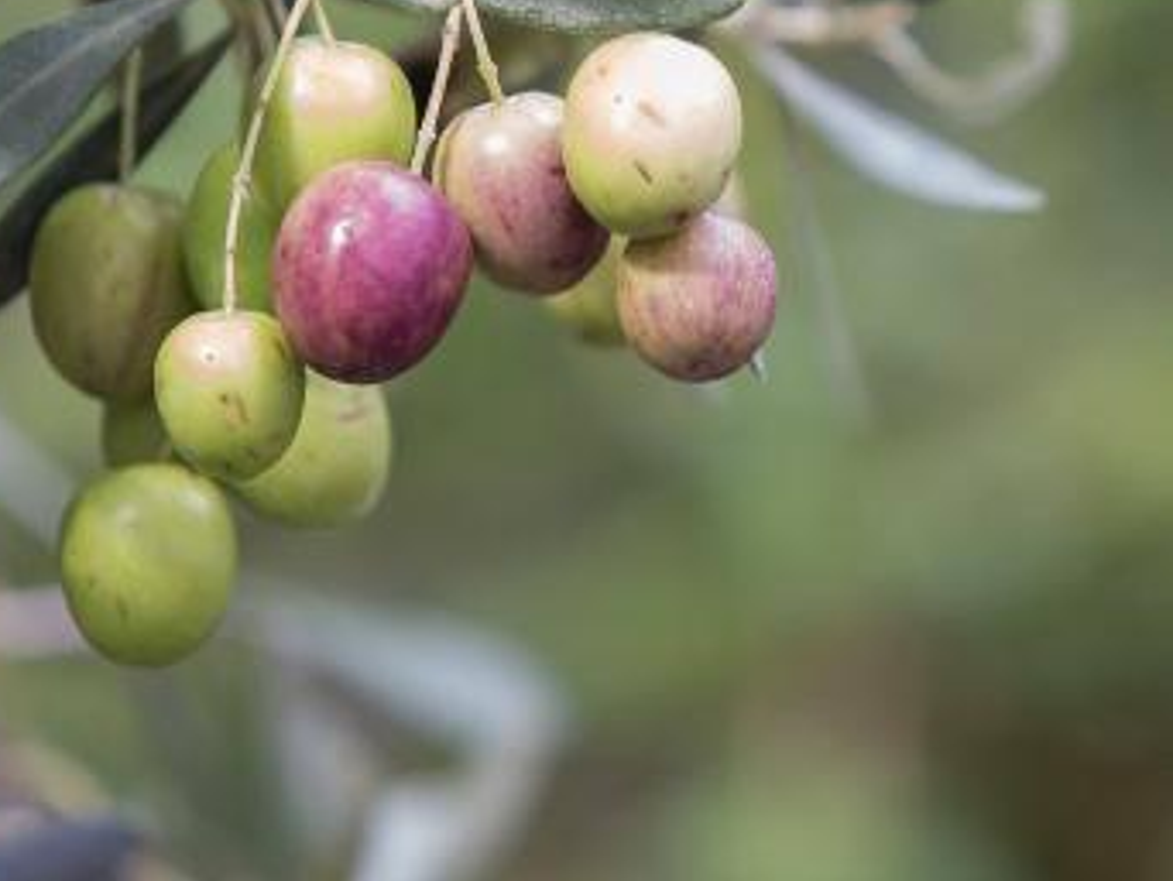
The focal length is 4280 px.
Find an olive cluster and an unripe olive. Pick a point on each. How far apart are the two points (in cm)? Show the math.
Olive cluster: pixel (361, 296), depth ~ 36.9 cm
Unripe olive: pixel (108, 286), depth ~ 41.5 cm
Offset in the image plane ~ 2.4 cm
Depth offset = 41.5 - 36.9 = 4.6 cm
Straight-line distance = sqrt(offset in the image plane**2 + depth offset**2) = sqrt(2.4**2 + 4.6**2) = 5.2 cm
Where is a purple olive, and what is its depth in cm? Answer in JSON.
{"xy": [368, 269], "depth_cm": 36.9}
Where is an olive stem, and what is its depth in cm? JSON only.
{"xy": [269, 90], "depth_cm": 39.3}
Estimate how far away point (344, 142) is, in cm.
39.1
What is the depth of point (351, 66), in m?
0.392
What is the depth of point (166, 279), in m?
0.417
